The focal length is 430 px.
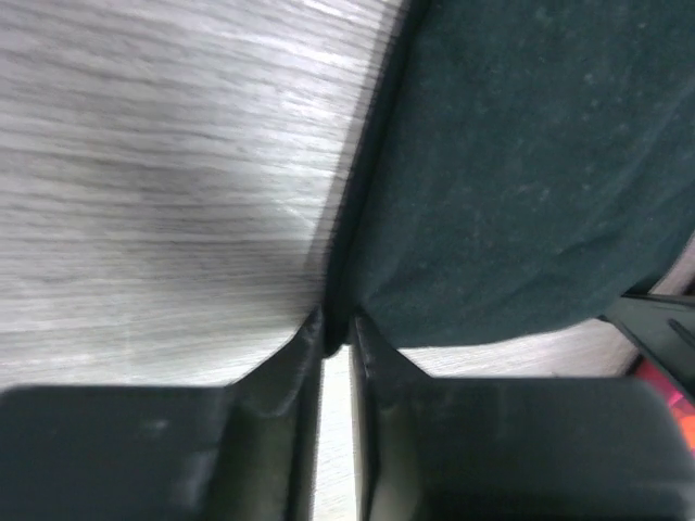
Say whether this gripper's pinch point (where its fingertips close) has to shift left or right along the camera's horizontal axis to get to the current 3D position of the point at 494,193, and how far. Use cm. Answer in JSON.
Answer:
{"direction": "right", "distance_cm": 5.4}

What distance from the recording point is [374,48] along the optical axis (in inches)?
4.40

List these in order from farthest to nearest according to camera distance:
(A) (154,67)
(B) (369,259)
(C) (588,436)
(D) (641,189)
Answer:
(D) (641,189), (B) (369,259), (A) (154,67), (C) (588,436)

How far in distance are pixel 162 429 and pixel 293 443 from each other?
0.117 feet

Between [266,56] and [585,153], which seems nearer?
[266,56]

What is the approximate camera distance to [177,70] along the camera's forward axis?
0.09 metres

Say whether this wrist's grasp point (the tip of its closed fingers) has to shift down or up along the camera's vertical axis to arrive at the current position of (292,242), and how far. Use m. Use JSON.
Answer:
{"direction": "up", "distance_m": 0.024}

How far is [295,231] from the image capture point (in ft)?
0.42

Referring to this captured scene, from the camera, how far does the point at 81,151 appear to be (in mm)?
90

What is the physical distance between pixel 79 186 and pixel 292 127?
0.05 m

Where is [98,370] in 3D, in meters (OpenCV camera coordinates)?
(-0.070, 0.030, 0.118)

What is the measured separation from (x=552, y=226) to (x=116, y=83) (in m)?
0.16

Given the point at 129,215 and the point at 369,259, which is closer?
the point at 129,215

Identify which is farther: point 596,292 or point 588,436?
point 596,292

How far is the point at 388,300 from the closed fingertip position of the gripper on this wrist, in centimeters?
1.8

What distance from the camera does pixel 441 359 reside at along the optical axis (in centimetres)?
21.1

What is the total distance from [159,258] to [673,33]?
182 mm

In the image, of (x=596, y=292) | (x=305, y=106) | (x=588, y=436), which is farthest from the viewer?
(x=596, y=292)

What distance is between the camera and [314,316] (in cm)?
13.2

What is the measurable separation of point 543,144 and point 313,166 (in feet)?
0.27

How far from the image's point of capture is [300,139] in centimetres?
11.4

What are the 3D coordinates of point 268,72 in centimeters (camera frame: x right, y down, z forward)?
(-1.9, -4.6, 10.1)

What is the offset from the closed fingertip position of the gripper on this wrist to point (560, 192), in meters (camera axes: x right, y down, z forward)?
(0.085, -0.045, 0.014)

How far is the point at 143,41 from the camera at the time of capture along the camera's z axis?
0.09m

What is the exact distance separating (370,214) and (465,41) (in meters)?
0.05

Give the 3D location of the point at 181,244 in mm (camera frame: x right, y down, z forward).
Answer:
(-44, -5, 112)

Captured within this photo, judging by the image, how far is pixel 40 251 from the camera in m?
0.10
